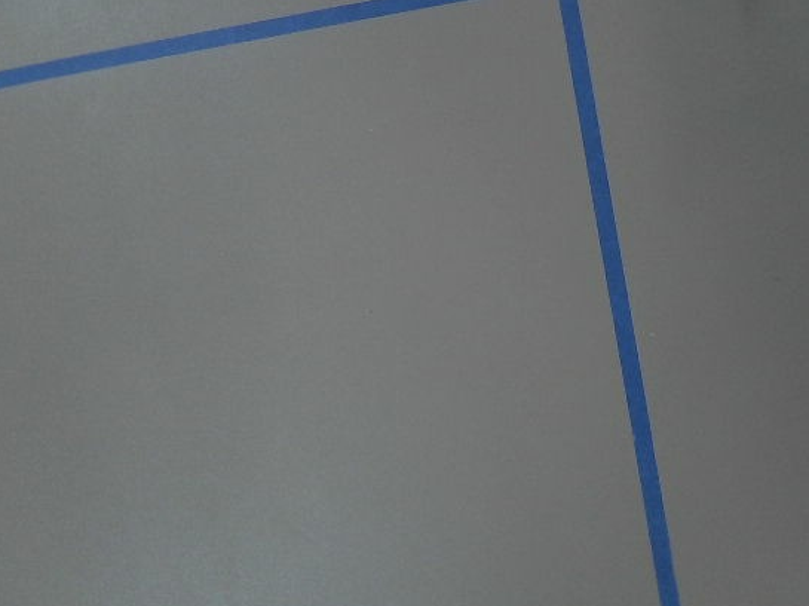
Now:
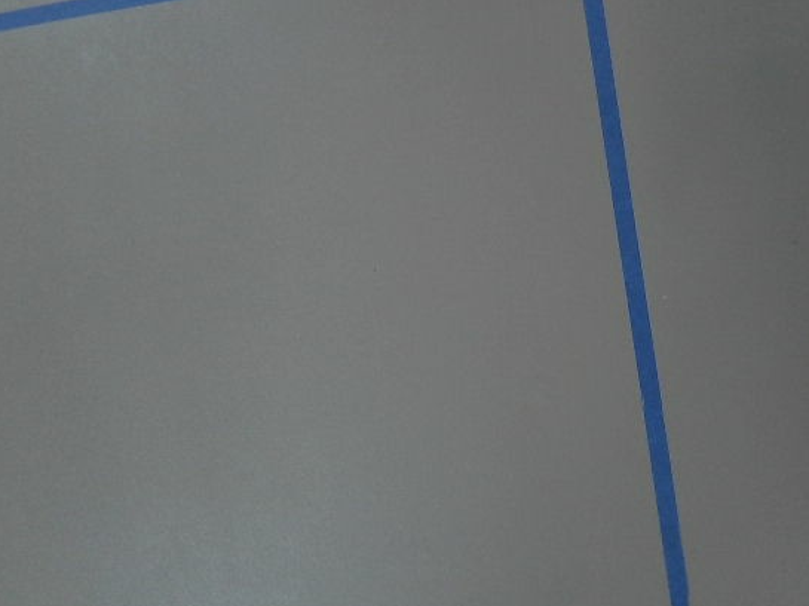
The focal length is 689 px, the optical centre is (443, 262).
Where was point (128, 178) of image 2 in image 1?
[131, 227]
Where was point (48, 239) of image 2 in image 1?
[54, 287]
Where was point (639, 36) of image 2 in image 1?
[621, 82]
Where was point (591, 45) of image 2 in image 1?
[576, 91]
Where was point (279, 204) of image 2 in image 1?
[278, 249]
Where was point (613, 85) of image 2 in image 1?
[598, 129]
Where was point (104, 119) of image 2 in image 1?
[107, 170]
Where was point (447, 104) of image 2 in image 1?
[438, 150]
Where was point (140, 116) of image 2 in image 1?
[142, 167]
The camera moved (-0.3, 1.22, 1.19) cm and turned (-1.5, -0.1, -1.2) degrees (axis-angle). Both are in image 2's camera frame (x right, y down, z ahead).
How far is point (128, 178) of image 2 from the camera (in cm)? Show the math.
In image 1: (131, 227)
Lens distortion: small
Corrected for the turn = (131, 227) rotated by (1.5, 0.1, 1.2) degrees = (133, 202)
Shift in y = 202 − 178 = 24 px
Pixels from centre = 202 − 262 = -60 px
Depth = (focal length × move down − pixels from centre × move ahead) / shift = (689 × 1.22 − (-60) × 1.19) / 24 = (840.58 − (-71.4)) / 24 = 911.98 / 24 = 38.0 cm
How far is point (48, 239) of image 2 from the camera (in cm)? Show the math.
In image 1: (54, 287)
Lens distortion: small
Corrected for the turn = (54, 287) rotated by (1.5, 0.1, 1.2) degrees = (56, 261)
Shift in y = 261 − 239 = 22 px
Pixels from centre = 261 − 262 = -1 px
Depth = (focal length × move down − pixels from centre × move ahead) / shift = (689 × 1.22 − (-1) × 1.19) / 22 = (840.58 − (-1.19)) / 22 = 841.77 / 22 = 38.3 cm
